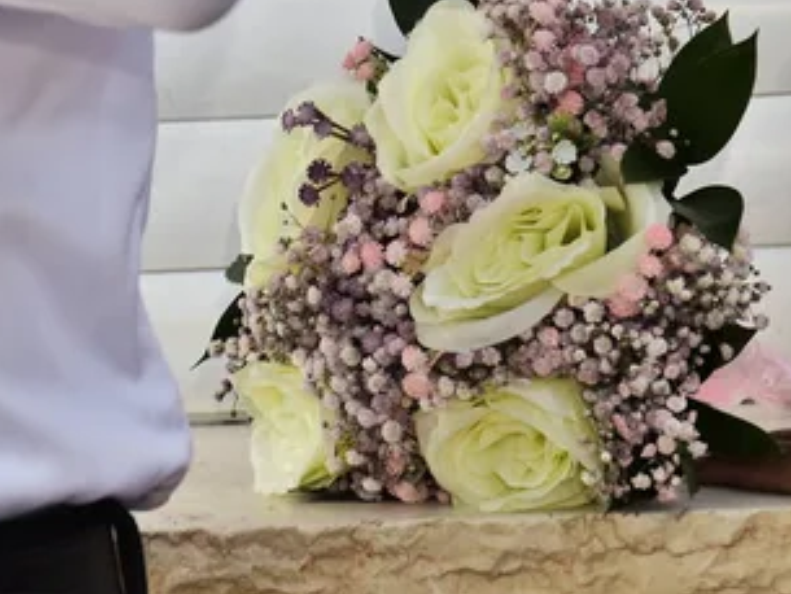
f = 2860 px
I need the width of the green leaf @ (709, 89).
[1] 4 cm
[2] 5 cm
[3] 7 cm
1
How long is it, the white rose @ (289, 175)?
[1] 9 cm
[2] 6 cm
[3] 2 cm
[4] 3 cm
1
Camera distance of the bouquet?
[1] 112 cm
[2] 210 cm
1
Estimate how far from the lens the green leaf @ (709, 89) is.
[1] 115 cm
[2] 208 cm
1
